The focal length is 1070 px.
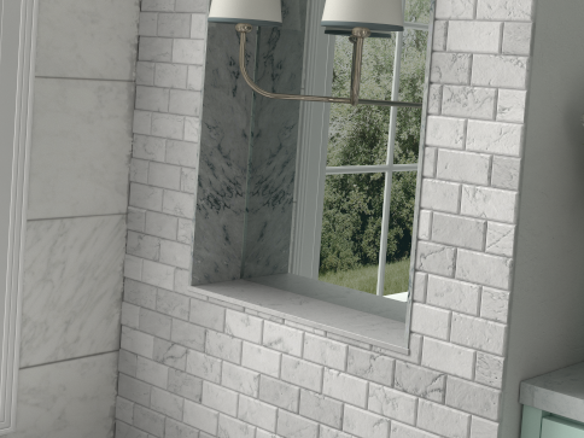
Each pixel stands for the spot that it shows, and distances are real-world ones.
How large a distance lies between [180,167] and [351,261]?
1.71 feet

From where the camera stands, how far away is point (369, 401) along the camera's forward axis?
2.42 metres

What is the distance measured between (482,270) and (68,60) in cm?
122

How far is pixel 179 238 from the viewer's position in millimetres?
2820

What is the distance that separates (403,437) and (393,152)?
0.66 m

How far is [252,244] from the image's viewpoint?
2.89 metres

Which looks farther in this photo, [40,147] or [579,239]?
[40,147]

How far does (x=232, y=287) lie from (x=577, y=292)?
894mm

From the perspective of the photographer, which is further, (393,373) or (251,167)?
(251,167)

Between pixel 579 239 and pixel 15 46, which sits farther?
pixel 15 46

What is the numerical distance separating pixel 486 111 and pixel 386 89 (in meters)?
0.44

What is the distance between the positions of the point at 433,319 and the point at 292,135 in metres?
0.71

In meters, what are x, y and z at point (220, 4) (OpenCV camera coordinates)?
(-0.17, -0.51, 2.50)

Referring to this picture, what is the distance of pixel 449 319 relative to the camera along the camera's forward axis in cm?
226

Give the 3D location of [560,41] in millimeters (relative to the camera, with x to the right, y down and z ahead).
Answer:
(548, -362, 2171)

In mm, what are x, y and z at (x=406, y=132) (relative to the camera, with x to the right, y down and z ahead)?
(269, -206, 2526)

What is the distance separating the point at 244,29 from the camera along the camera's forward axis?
2.55 meters

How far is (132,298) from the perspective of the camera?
2.97m

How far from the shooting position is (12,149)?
265 centimetres

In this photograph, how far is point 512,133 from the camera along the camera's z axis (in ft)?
6.98

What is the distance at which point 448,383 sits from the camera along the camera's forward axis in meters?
2.27

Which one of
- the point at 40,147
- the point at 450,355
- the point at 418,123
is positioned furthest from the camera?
the point at 40,147

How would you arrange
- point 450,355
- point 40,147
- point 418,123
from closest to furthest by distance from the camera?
point 450,355 < point 418,123 < point 40,147
